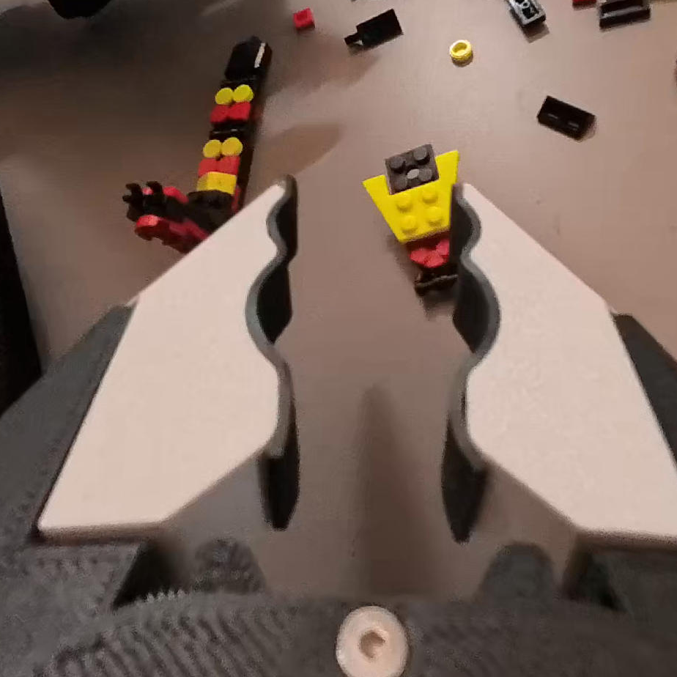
Input: Taking 2 centimeters as the threshold, is the point at x=349, y=618 beyond it from the camera? Return JSON.
Output: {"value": true}
Input: From the camera's point of view, which is nearer: the point at x=228, y=160 or the point at x=371, y=441? Return JSON.
Output: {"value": "point at x=371, y=441"}
Input: Camera distance of the point at x=304, y=329, in cm? Return JSON.
Output: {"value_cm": 19.4}
Input: Assess if the point at x=483, y=19 is at a larger distance from the camera than the point at x=80, y=453. Return JSON.
Output: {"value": true}
Input: Estimate the distance between the camera and the point at x=300, y=653. Give it in cm. Return JSON.
Output: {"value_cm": 5.5}
Input: Roughly how far is the point at x=371, y=441 from the point at x=349, y=618 in the actual scene, in cm? Return JSON.
Output: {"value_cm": 12.0}
